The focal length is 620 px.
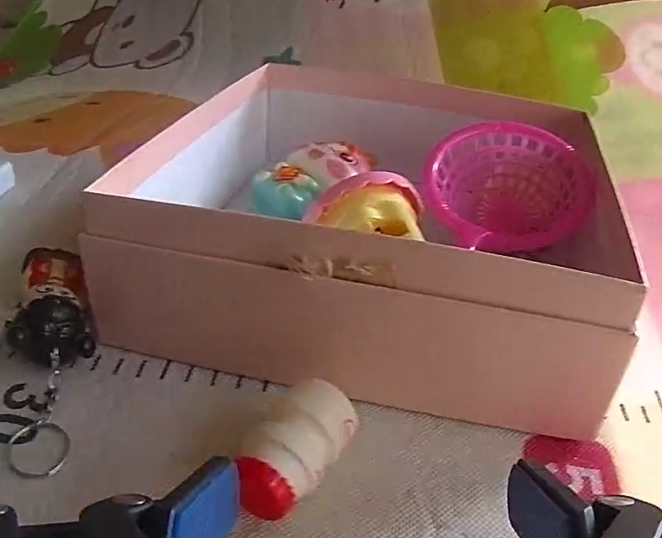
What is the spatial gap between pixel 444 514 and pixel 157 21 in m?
0.669

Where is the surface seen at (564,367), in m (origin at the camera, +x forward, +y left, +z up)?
(0.194, -0.077, -0.032)

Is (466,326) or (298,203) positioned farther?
(298,203)

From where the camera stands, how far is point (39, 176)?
383 mm

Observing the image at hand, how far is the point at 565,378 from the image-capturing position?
0.643 feet

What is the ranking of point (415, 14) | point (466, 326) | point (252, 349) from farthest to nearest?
1. point (415, 14)
2. point (252, 349)
3. point (466, 326)

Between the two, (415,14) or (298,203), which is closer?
(298,203)

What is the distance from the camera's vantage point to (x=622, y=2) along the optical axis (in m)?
0.454

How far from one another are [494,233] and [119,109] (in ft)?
1.238

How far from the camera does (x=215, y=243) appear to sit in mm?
208

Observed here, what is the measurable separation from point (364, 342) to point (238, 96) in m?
0.185

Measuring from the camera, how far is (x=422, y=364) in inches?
8.19

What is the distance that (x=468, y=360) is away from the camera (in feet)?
0.665

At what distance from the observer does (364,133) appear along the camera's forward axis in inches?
14.44

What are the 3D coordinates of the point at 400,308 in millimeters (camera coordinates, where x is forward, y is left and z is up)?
(199, -22, -13)

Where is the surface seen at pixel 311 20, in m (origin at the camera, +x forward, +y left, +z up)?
(0.566, 0.021, 0.237)

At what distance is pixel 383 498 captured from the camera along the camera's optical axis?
7.46 inches

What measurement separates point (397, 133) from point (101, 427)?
23.7 cm

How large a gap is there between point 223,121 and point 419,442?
0.201m

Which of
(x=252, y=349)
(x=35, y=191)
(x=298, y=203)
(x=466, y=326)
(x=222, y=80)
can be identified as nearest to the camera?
(x=466, y=326)

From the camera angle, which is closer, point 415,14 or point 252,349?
point 252,349

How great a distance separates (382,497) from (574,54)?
398mm

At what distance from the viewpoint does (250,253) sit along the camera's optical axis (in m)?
0.206
